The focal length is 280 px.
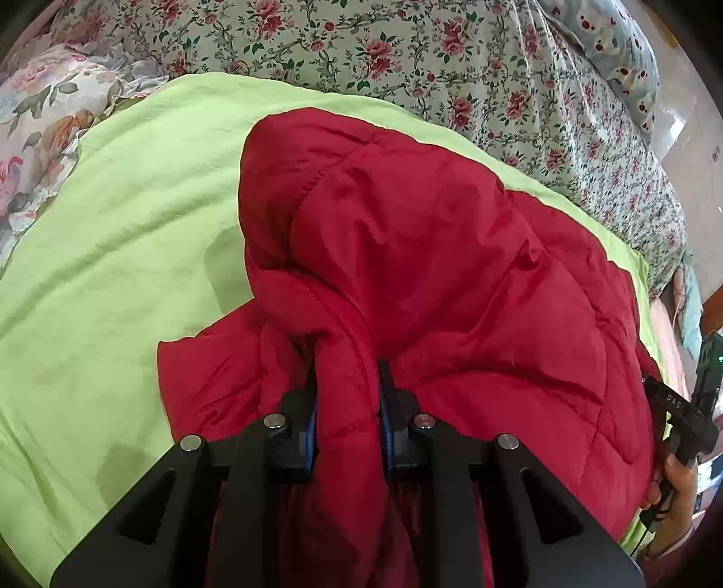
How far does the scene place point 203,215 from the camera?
0.190 metres

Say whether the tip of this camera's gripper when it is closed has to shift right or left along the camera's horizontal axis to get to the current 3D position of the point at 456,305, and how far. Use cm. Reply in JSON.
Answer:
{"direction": "right", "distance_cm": 4.3}

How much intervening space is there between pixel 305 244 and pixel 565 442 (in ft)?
0.419

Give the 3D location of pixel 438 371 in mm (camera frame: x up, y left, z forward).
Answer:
(-30, -36, 105)

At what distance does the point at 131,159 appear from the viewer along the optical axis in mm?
176

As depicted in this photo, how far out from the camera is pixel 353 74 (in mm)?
269

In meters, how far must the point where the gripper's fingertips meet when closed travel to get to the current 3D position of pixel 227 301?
0.092

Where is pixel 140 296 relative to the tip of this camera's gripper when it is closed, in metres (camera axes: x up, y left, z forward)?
(0.035, 0.138, 0.016)

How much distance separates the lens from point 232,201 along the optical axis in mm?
204

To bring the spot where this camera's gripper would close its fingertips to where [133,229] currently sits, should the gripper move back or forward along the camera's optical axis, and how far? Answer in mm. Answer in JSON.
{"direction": "forward", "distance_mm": 31}

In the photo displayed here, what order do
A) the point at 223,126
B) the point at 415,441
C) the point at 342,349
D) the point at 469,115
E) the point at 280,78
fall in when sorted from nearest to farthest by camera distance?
1. the point at 415,441
2. the point at 342,349
3. the point at 223,126
4. the point at 280,78
5. the point at 469,115

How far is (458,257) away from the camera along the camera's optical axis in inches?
3.91

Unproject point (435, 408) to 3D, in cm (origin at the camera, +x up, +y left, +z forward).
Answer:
(-4.2, -3.3, 9.6)

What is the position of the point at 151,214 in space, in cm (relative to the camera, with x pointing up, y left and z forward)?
(6.4, 15.4, 17.1)

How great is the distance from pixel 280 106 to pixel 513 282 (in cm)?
27.5

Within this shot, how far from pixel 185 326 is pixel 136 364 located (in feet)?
0.136

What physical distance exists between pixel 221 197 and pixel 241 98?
0.139 m

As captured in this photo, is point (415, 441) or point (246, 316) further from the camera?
point (246, 316)

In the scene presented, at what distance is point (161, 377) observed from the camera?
11.8 centimetres

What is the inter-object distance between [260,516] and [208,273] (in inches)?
6.45

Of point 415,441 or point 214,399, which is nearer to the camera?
point 415,441

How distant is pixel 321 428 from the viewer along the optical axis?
0.238ft

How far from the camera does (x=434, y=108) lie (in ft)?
1.026

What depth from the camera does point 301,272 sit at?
109mm

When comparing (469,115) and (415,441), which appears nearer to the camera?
(415,441)

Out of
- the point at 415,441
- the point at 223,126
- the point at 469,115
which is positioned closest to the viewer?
the point at 415,441

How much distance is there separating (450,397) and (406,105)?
37.0 cm
